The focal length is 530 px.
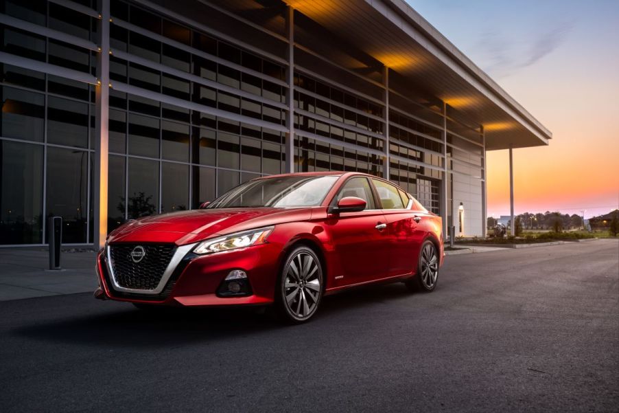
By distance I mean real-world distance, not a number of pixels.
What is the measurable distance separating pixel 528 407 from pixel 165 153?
1820cm

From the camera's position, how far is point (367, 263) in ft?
20.0

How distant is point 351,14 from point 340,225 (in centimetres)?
1717

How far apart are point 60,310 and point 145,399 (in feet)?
11.5

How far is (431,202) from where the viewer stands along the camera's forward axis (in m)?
37.9

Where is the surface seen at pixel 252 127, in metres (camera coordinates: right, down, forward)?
(-2.48, -3.46, 23.11)

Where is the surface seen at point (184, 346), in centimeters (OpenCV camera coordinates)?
(-101, 113, 425)

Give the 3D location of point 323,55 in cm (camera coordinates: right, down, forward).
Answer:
(68, -728, 2544)

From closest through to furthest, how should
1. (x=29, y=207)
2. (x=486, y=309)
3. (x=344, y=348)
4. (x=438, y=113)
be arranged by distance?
(x=344, y=348)
(x=486, y=309)
(x=29, y=207)
(x=438, y=113)

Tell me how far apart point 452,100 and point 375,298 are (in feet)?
99.4

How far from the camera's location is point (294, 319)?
16.6ft

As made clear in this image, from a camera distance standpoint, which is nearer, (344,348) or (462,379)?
(462,379)

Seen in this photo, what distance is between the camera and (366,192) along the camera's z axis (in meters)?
6.57

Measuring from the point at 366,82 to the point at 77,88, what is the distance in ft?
52.0

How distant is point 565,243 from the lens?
3362 centimetres

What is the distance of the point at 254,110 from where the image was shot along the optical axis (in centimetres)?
2320

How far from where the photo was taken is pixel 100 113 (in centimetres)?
1427

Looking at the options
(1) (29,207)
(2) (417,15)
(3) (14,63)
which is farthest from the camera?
(2) (417,15)

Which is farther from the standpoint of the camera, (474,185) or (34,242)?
(474,185)

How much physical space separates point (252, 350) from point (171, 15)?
16.3 meters

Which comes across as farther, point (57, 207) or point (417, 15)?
point (417, 15)

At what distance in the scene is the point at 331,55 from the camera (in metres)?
25.5

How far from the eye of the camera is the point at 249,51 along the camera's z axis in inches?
835
